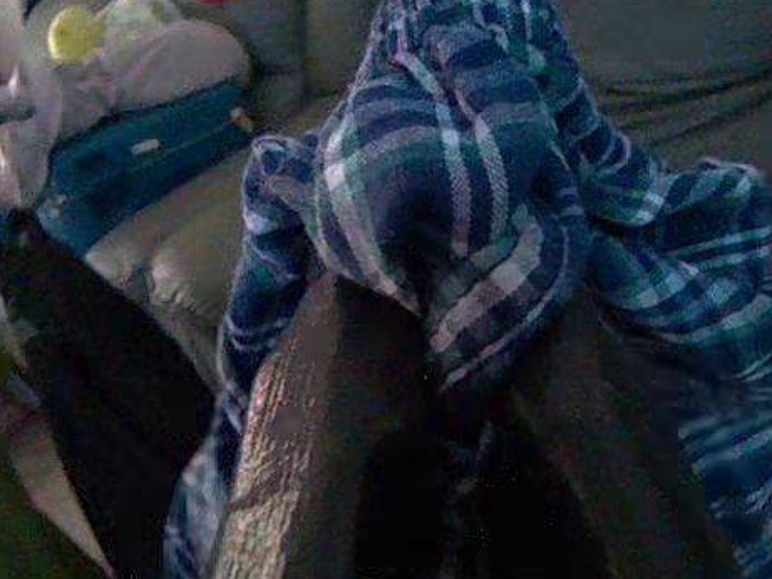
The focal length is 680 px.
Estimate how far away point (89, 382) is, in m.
0.50
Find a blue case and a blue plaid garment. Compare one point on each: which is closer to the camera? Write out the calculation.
Blue case: at (109, 171), depth ~ 107.7 cm
Blue plaid garment: at (468, 184), depth ~ 6.2 cm
Compare the depths: 6.2 < 107.7
Closer to the camera: blue plaid garment
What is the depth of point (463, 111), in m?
0.07
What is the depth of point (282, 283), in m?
0.10
